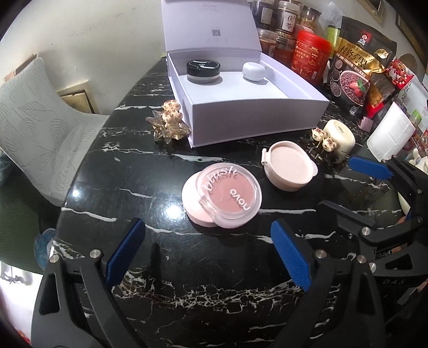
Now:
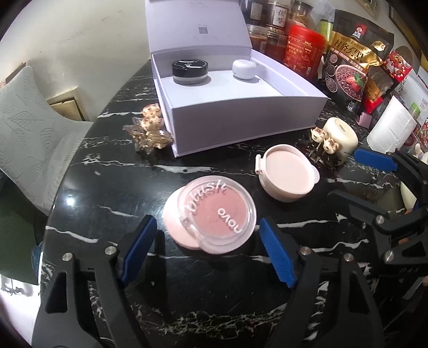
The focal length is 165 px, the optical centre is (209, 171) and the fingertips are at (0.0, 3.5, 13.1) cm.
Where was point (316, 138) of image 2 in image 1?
[316, 137]
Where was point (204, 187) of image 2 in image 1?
[219, 171]
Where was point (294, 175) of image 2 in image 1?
[295, 168]
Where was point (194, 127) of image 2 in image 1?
[210, 122]
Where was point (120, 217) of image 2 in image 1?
[139, 198]
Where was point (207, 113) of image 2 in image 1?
[222, 110]
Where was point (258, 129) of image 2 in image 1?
[265, 127]
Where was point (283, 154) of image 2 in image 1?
[286, 150]
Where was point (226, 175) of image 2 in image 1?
[237, 164]
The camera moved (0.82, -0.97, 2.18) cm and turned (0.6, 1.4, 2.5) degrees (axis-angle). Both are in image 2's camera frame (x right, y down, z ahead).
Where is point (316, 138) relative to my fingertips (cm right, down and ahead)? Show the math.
Match in image 1: (316, 137)
Lens distortion: too large to triangulate
Depth ≈ 14.6 cm
Right of the camera ≈ 11.5 cm
Down from the camera ≈ -3.6 cm
Offset = (right, down, depth) - fingertips = (11.5, -3.6, 14.6) - (0.0, 3.5, 13.1) = (11.5, -7.1, 1.5) cm
Between the fingers? no
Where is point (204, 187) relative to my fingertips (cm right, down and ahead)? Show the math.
Match in image 1: (219, 171)
Lens distortion: small
Corrected for the turn = (219, 171) rotated by (-0.6, -1.4, -2.5) degrees = (215, 172)
Disparity in y = 172 - 187 = -15 px
Pixels from centre = 172 - 171 = 1 px
Depth = (focal length * move down - pixels from centre * move ahead) / disparity = (165 * (-0.97) - 1 * 2.18) / (-15) = (-160.05 - 2.18) / (-15) = -162.23 / (-15) = 10.8 cm
Right of the camera = (x - centre x) * depth / focal length = (204 - 209) * 10.8 / 165 = -0.3 cm
Down from the camera = (y - centre y) * depth / focal length = (187 - 171) * 10.8 / 165 = 1.0 cm
Offset = (right, down, depth) - fingertips = (-0.3, 1.0, 10.8) - (0.0, 3.5, 13.1) = (-0.3, -2.5, -2.3) cm
Between the fingers? no
